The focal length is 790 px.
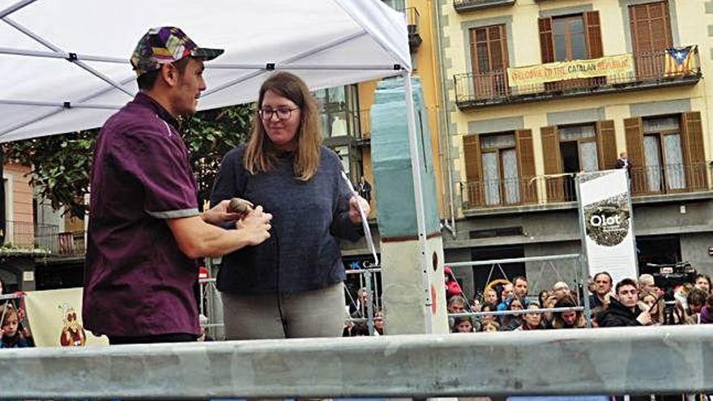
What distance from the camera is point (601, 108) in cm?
2258

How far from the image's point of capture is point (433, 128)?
2392 centimetres

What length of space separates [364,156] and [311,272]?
21.8 metres

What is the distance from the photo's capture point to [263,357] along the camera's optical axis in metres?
1.20

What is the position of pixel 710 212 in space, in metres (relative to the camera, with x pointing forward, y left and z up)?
(21.55, -9.62, -0.33)

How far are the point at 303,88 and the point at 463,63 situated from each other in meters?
21.5

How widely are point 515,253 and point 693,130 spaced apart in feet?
19.3

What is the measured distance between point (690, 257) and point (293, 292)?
69.1 feet

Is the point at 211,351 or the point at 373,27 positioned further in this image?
the point at 373,27

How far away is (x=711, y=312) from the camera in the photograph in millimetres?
7449

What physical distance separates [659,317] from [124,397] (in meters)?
7.21

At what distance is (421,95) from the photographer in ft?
17.8

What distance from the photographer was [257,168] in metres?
2.89

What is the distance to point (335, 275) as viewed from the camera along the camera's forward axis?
2869 millimetres

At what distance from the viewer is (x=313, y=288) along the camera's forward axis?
2.80 m

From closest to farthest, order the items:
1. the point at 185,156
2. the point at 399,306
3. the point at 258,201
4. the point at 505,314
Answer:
1. the point at 185,156
2. the point at 258,201
3. the point at 399,306
4. the point at 505,314

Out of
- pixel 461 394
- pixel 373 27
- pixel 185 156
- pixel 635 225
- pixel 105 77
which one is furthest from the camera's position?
pixel 635 225

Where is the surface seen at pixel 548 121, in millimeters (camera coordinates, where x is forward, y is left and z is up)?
(22875, -5542, 2287)

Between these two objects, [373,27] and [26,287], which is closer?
[373,27]

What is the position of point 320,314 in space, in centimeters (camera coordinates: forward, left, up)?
(282, 13, -41)

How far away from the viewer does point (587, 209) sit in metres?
15.1

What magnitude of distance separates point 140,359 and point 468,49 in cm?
2334
